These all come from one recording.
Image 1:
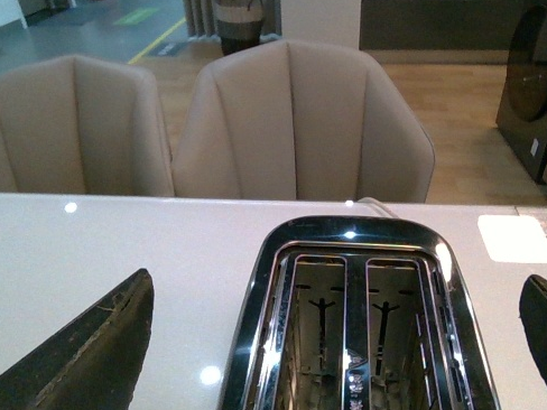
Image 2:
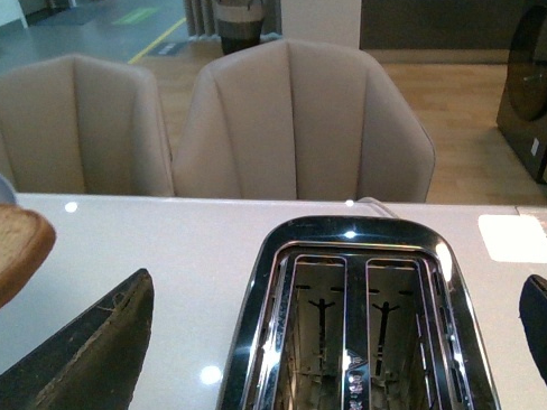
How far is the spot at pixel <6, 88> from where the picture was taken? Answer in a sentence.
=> The z-distance from the camera to the spot at pixel <6, 88> is 873 mm.
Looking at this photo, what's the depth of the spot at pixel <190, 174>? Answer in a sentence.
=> Relative to the camera, the spot at pixel <190, 174> sits at a depth of 813 mm.
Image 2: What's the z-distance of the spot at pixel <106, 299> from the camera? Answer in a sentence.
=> Looking through the camera, the spot at pixel <106, 299> is about 89 mm away.
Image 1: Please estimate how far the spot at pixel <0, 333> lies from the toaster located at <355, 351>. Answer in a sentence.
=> The 3D distance between the spot at pixel <0, 333> and the toaster located at <355, 351> comes to 464 mm.
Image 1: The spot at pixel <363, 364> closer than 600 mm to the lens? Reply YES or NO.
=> YES
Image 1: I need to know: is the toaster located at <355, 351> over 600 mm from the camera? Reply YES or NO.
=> NO
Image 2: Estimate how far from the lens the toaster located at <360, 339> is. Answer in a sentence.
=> Relative to the camera, the toaster located at <360, 339> sits at a depth of 276 mm.
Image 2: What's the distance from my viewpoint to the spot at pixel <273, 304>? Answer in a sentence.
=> The spot at pixel <273, 304> appears at a camera distance of 308 mm.
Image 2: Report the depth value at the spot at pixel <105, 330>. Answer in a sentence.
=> Relative to the camera, the spot at pixel <105, 330> sits at a depth of 81 mm.
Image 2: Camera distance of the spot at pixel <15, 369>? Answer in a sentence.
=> The estimated depth of the spot at pixel <15, 369> from the camera is 72 mm.
